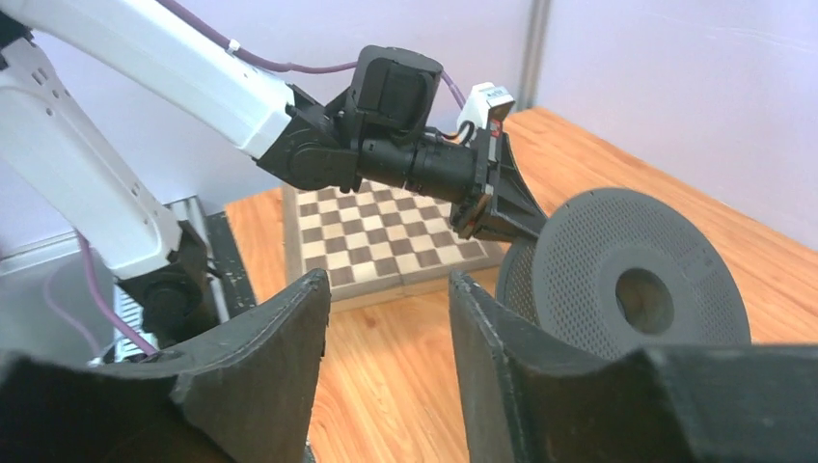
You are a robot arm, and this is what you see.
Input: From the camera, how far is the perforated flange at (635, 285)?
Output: approximately 13.5 inches
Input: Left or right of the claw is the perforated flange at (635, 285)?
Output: right
